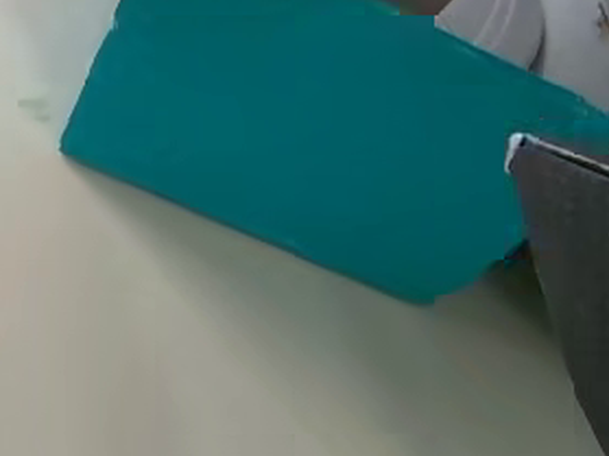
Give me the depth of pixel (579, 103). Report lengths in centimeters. It's 18.4 cm away.
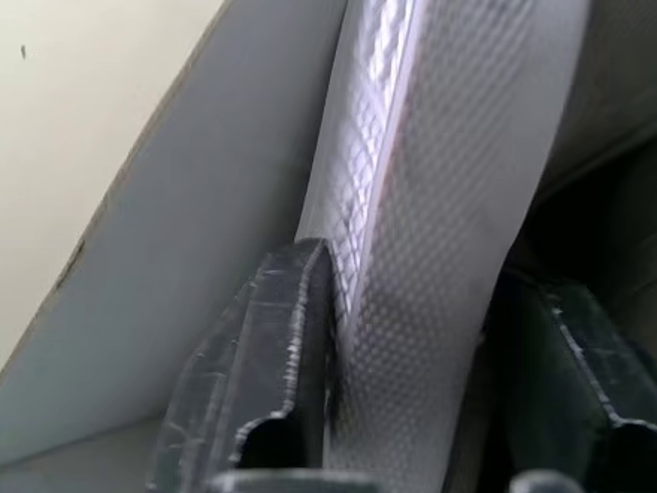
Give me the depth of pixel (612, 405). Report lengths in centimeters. It's 6.0 cm away.
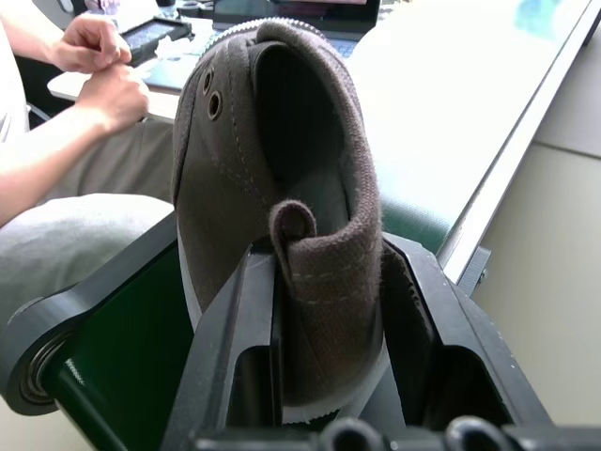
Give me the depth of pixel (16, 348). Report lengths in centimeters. It's 11.0 cm away.
